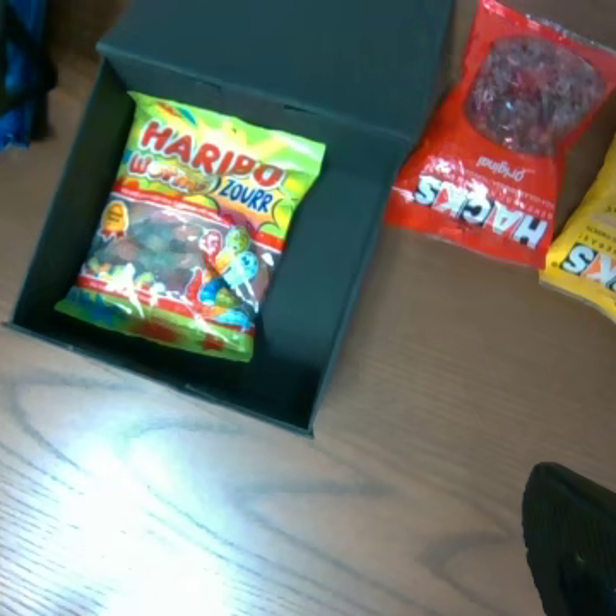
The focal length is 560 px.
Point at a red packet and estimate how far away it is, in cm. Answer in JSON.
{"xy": [479, 180], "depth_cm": 36.8}
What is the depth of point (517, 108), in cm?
36.3
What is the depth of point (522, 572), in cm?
37.6
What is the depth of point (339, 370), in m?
0.396
